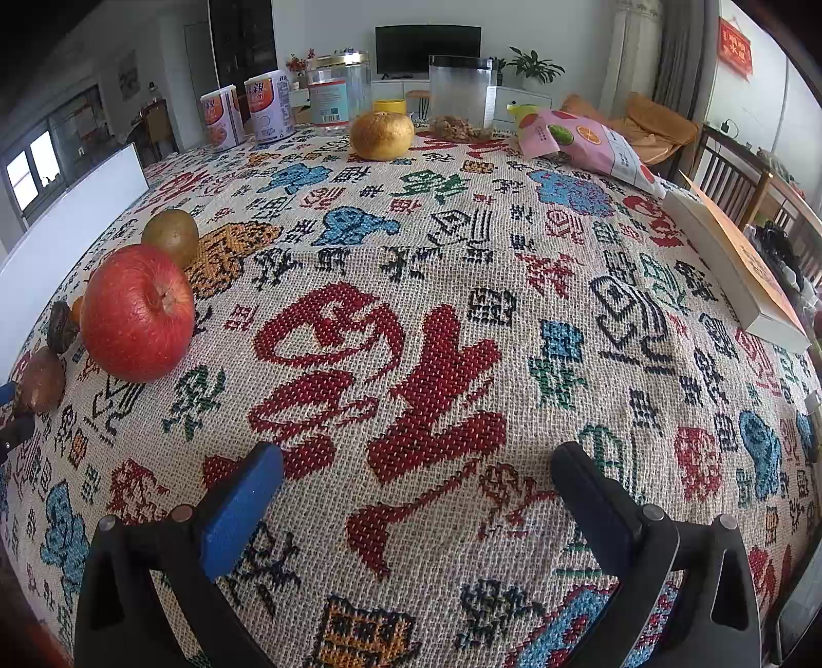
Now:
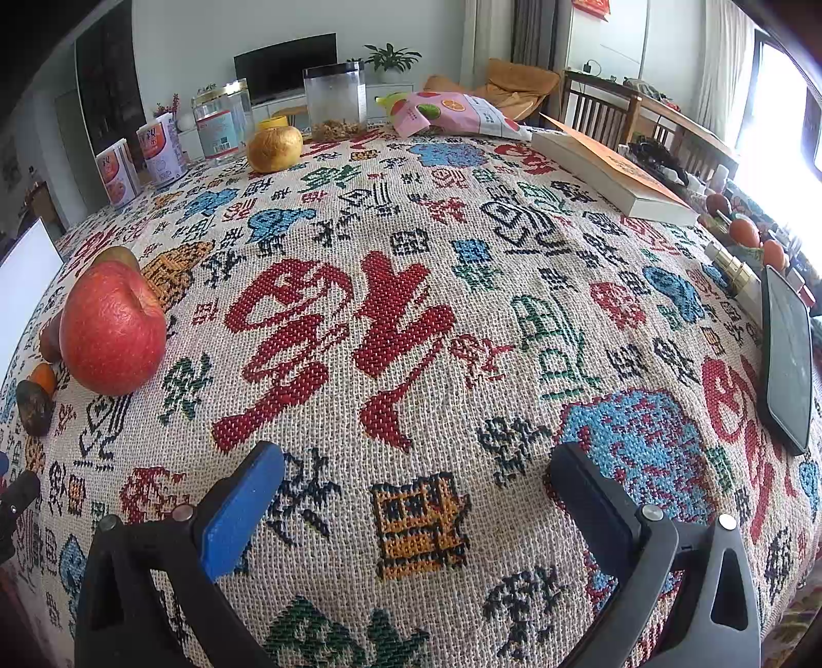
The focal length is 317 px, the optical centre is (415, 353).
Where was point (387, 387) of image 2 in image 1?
[390, 501]
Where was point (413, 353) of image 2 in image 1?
[437, 468]
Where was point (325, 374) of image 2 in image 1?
[330, 456]
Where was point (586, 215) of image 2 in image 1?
[703, 318]
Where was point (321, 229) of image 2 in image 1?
[393, 257]
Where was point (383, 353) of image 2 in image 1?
[403, 455]
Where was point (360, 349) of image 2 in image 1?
[380, 440]
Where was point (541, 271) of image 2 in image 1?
[631, 394]
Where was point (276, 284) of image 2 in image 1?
[322, 312]
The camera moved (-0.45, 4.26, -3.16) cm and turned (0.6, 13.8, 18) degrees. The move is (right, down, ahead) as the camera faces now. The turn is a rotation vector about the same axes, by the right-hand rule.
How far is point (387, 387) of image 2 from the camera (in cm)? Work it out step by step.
In image 1: (390, 501)
Lens distortion: too large to triangulate
Estimated depth ≈ 12.9 cm
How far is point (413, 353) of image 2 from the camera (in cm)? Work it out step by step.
In image 1: (437, 468)
Lens distortion: small
Corrected for the turn = (437, 468) rotated by (-0.6, -13.8, -18) degrees = (397, 471)
Disparity in y = 471 − 353 = 118 px
Pixels from centre = 471 − 353 = 118 px
Depth = (focal length × move down − pixels from centre × move ahead) / disparity = (317 × 4.26 − 118 × (-3.16)) / 118 = (1350.42 − (-372.88)) / 118 = 1723.3 / 118 = 14.6 cm
